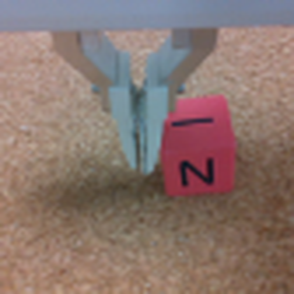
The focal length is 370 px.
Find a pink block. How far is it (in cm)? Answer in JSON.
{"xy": [194, 148], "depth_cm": 16.5}
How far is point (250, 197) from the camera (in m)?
0.184
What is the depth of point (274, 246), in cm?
16.7
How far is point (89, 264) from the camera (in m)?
0.174
